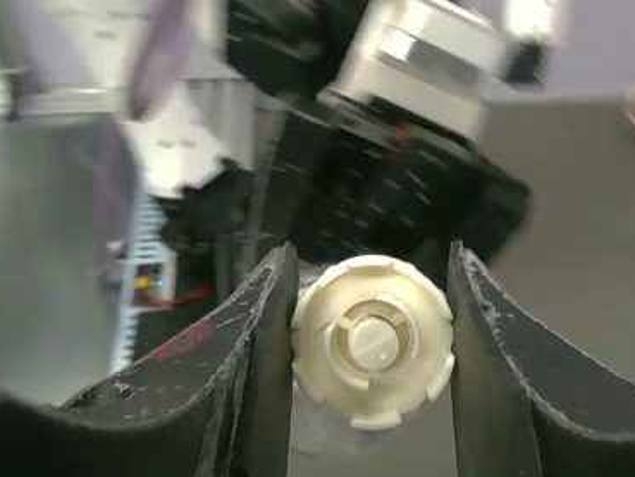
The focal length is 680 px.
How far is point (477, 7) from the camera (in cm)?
88.9
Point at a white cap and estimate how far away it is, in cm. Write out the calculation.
Position in the image: (370, 321)
Opposite edges: (369, 255), (376, 429)
Size in pixels = sqrt((376 - 369)^2 + (429 - 255)^2) = 174 px
Physical size: about 3.2 cm
Depth = focal length * physical size / size in pixels = 680 * 3.2 / 174 = 12.5 cm
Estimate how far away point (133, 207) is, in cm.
76.4
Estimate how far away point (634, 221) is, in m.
0.811
